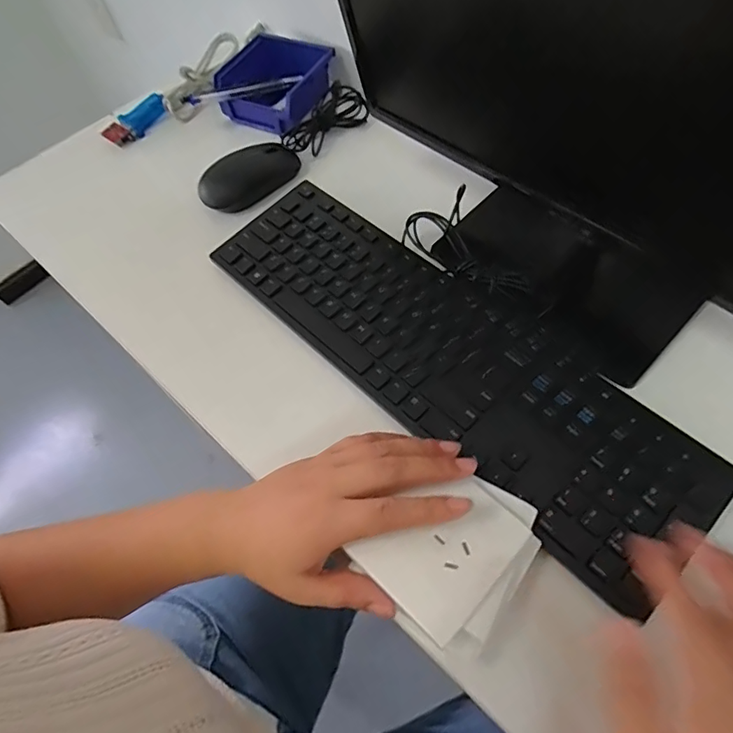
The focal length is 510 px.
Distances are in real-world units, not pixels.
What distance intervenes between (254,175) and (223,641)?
46.0 centimetres

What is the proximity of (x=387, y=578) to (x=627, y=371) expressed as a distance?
0.24 metres

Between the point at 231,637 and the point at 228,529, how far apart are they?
233 millimetres

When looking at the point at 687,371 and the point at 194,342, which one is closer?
the point at 687,371

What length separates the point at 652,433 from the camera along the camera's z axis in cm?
35.3

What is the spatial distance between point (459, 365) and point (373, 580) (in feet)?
0.56

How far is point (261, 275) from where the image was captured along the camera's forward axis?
45.6cm

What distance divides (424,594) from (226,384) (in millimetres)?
802

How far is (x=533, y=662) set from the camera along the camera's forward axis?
0.31 metres

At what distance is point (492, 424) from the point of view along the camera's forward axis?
0.37 m

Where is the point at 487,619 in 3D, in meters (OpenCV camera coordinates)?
(0.068, 0.143, 0.290)

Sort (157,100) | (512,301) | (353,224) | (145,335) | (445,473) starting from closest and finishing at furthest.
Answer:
(445,473) < (512,301) < (353,224) < (157,100) < (145,335)

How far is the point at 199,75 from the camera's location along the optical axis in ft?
1.98

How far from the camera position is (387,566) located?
0.992 ft

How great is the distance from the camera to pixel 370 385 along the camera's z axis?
0.40 metres

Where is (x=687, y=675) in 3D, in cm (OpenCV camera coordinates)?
(13.3, 12.8, 21.3)

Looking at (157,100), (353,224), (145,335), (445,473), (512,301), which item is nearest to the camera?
(445,473)

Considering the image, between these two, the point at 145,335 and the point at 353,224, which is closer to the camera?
the point at 353,224

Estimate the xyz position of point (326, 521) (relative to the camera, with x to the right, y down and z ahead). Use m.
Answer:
(-0.023, 0.090, 0.296)

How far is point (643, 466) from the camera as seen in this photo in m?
0.34

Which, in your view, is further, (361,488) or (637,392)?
(637,392)

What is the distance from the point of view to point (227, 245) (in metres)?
0.47

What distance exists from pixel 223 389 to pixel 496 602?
0.83 m
